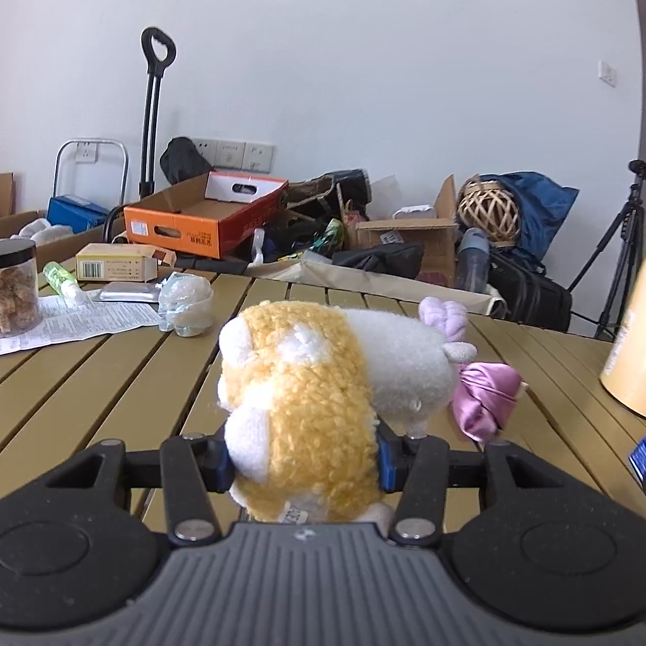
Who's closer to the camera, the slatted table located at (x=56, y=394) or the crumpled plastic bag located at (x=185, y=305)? The slatted table
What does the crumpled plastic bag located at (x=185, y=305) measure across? 5.9 centimetres
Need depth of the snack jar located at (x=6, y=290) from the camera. 30.8 centimetres
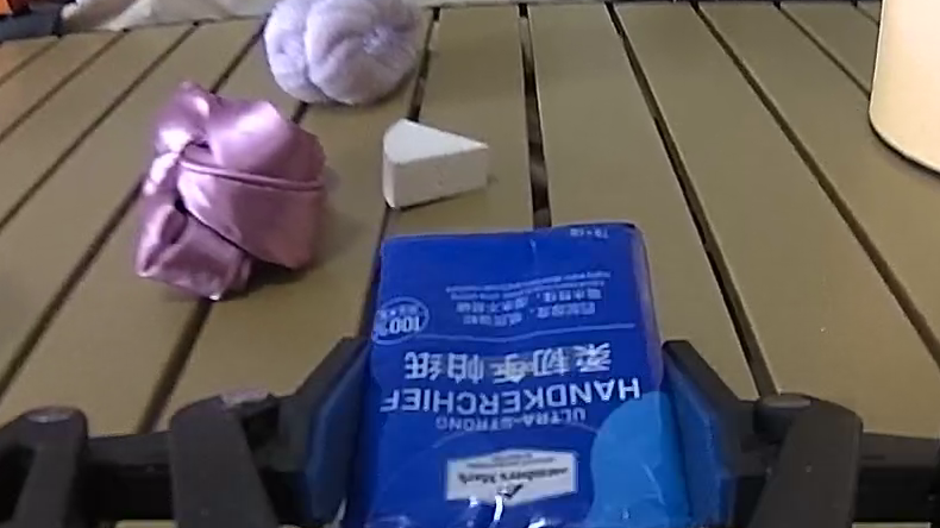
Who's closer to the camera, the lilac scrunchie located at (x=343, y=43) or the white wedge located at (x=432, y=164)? The white wedge
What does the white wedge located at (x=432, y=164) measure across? 3.1 centimetres
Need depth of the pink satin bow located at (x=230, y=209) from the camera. 28.8 centimetres
